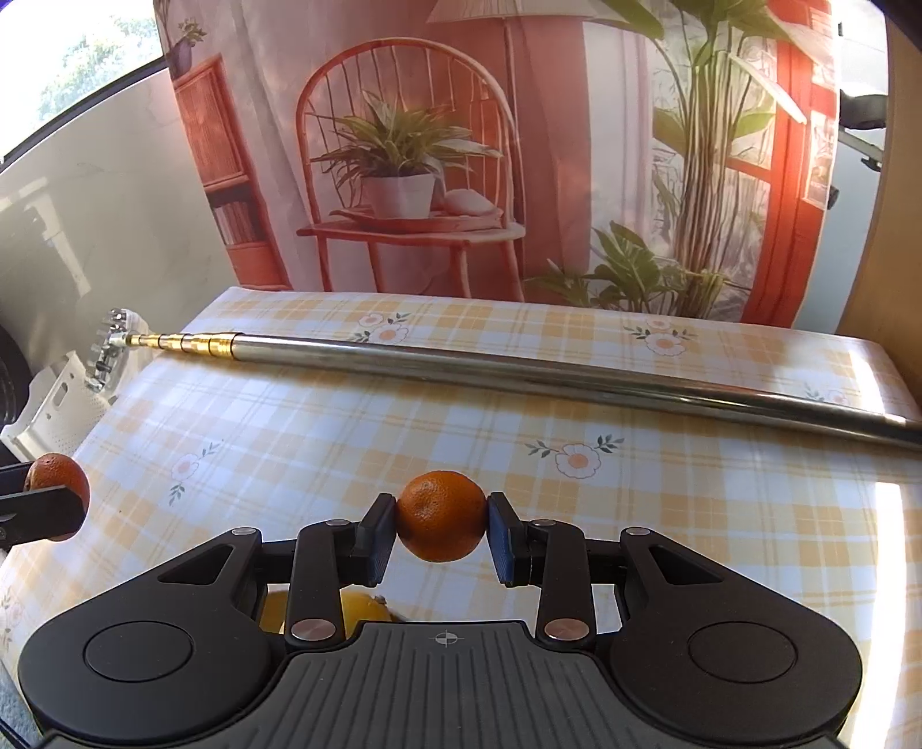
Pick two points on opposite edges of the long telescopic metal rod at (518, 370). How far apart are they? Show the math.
Physical size ≈ 2.7 cm
Opposite edges: (515, 393), (520, 358)
Size in pixels = √((520 − 515)² + (393 − 358)²) = 35 px
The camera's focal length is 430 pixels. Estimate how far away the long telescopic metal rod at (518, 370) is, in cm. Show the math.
Depth = focal length × physical size ÷ size in pixels = 430 × 2.7 ÷ 35 = 33.2 cm
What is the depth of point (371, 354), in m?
0.362
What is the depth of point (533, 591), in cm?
22.3
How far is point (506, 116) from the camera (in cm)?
53.5
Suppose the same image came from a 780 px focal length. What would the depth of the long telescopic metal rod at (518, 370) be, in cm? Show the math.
Depth = focal length × physical size ÷ size in pixels = 780 × 2.7 ÷ 35 = 60.2 cm
